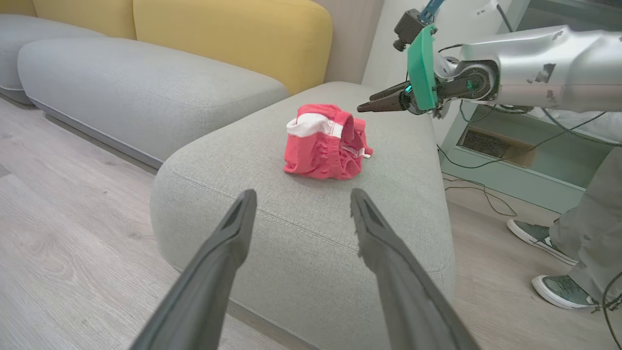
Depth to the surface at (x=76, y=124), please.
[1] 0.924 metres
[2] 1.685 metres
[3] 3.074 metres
[1]
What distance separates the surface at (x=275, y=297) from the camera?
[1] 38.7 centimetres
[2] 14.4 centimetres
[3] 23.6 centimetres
[1]
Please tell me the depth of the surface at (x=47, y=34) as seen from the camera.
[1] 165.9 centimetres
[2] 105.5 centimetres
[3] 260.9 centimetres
[2]
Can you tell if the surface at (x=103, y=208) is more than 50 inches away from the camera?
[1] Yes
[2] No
[2]
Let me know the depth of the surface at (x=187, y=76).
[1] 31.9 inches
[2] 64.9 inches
[1]
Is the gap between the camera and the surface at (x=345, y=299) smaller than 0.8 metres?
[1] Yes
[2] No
[1]
